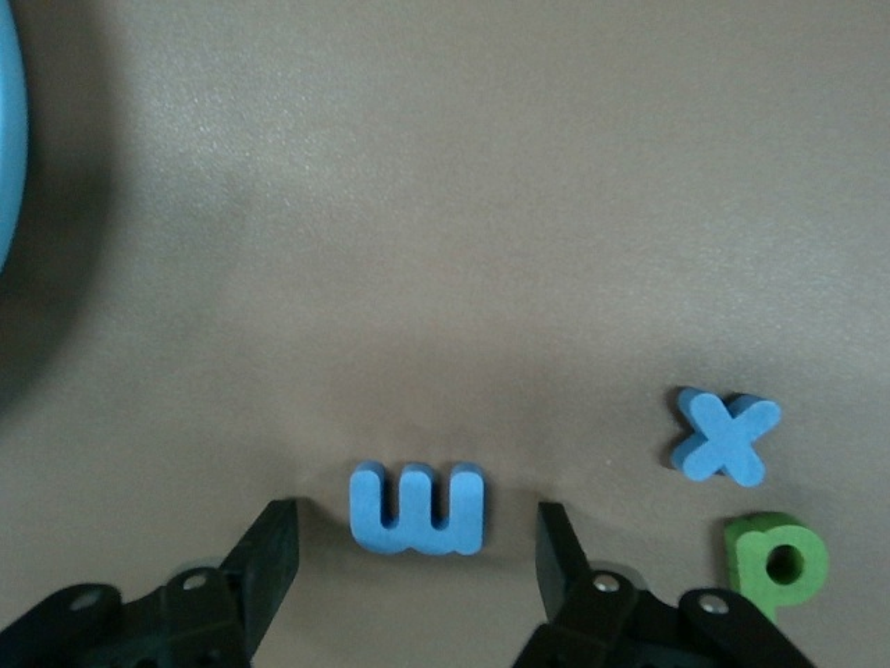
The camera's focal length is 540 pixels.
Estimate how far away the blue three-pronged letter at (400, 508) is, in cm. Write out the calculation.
True span ≈ 3.7 cm
Edge pixels: (349, 508), (484, 508)
Apparent span = 484 − 349 = 135 px
Distance from the camera = focal length × true span / apparent span = 540 × 3.7 / 135 = 14.8 cm
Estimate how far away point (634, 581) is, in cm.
15.6
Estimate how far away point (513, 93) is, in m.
0.139
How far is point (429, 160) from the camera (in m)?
0.141
